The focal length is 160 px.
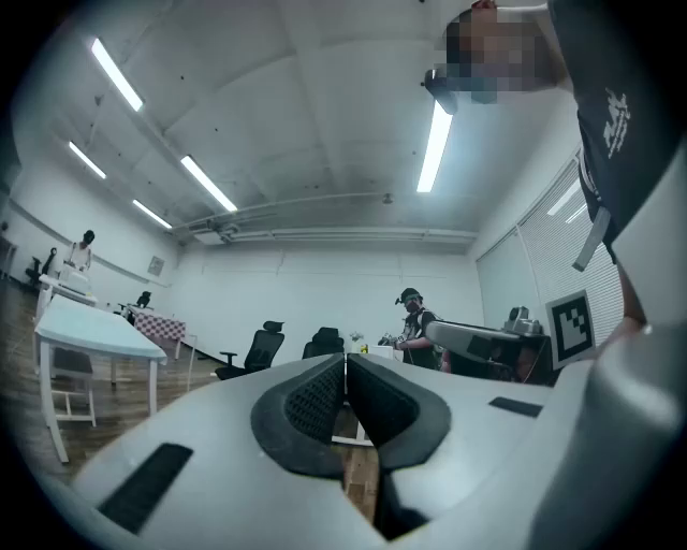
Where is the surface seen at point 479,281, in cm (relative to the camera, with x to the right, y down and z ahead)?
(246.6, 10.9, 246.0)

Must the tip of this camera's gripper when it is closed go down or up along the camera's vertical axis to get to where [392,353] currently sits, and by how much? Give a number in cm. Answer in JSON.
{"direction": "down", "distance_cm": 68.1}

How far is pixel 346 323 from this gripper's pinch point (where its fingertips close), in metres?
2.744

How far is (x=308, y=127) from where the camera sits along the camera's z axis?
6.412 ft

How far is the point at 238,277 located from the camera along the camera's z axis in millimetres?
3420

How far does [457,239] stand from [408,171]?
150.3 centimetres

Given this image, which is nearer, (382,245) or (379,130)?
(379,130)

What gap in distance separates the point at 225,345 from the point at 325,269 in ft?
8.993

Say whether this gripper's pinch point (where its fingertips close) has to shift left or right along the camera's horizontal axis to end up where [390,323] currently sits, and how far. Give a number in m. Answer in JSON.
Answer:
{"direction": "right", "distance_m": 0.766}

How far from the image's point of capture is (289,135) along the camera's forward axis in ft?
6.748

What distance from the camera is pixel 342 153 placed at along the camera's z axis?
2.363 m

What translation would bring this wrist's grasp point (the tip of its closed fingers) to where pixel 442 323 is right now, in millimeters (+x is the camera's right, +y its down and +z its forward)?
(106, 2, 57)

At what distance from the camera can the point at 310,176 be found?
9.288 feet

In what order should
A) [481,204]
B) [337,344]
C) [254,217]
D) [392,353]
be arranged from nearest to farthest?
[392,353]
[337,344]
[481,204]
[254,217]

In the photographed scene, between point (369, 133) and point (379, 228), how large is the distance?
1.545m

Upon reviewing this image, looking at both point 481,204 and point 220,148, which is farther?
point 481,204

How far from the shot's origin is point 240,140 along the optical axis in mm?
1963

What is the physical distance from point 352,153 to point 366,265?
2041 millimetres

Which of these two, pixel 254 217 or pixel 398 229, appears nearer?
pixel 398 229

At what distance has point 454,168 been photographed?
212.6 cm

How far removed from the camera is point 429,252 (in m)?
2.968

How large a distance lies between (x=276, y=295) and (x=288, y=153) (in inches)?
106.25

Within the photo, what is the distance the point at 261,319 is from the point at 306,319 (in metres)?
0.981

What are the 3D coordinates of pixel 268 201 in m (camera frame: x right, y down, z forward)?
(-1.698, -1.682, 3.262)

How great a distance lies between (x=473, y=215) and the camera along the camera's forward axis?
2.577 metres

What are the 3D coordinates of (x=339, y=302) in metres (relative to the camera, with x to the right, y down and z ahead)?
(-0.084, 0.477, 2.892)

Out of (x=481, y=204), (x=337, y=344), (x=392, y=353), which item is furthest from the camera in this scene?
(x=481, y=204)
